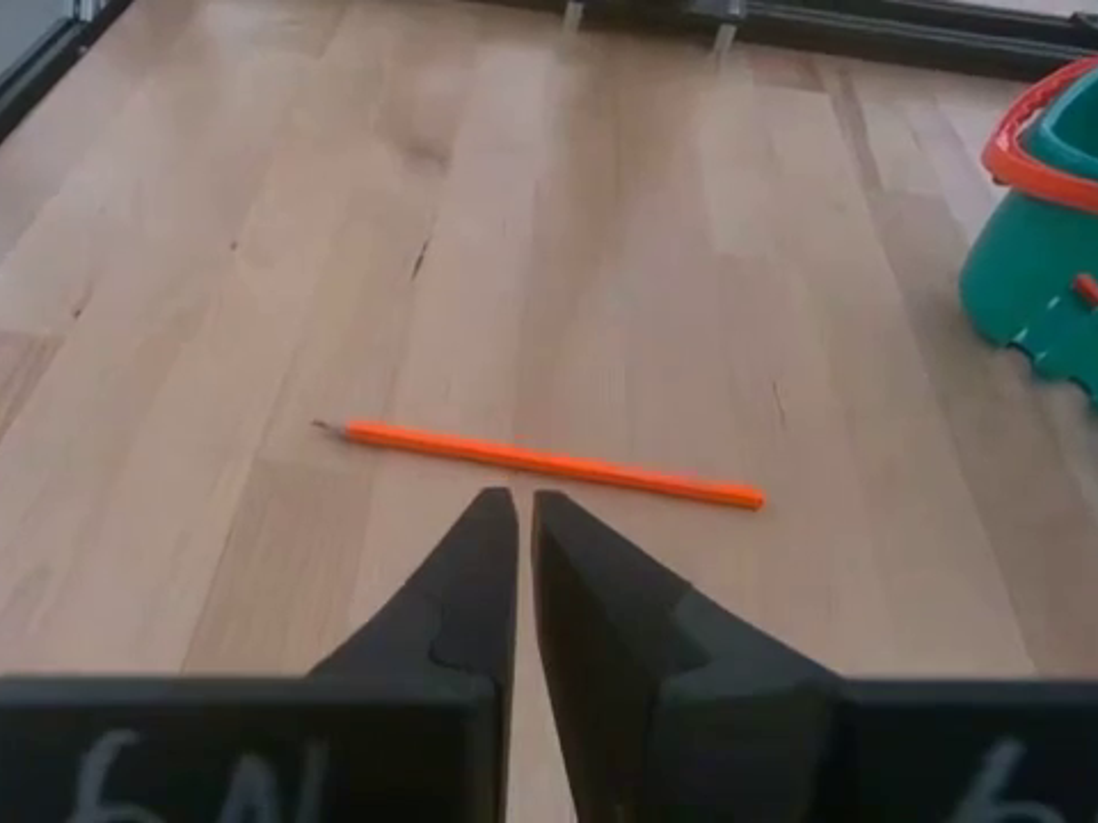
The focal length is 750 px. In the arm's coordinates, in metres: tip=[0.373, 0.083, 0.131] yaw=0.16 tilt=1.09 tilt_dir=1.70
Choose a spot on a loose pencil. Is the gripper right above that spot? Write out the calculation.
Loose pencil: at (552, 467)
Spot straight below the gripper: (464, 797)
Gap right in the picture ≈ 0.033 m
Gap up in the picture ≈ 0.116 m
Picture right, in the arm's axes = (cos(yaw), sin(yaw)) = (cos(0.16), sin(0.16)) = (0.987, 0.159)
Picture up, in the arm's axes = (-sin(yaw), cos(yaw)) = (-0.159, 0.987)
Move = gap right × picture right + gap up × picture up = 0.033 × (0.987, 0.159) + 0.116 × (-0.159, 0.987) = (0.014, 0.120) m
New position = tip + move = (0.373, 0.083) + (0.014, 0.120) = (0.387, 0.203) m
Length of the move = √(0.014² + 0.120²) = 0.121 m
Lined up (within 0.02 m)? 0.121 ≥ 0.02, so no
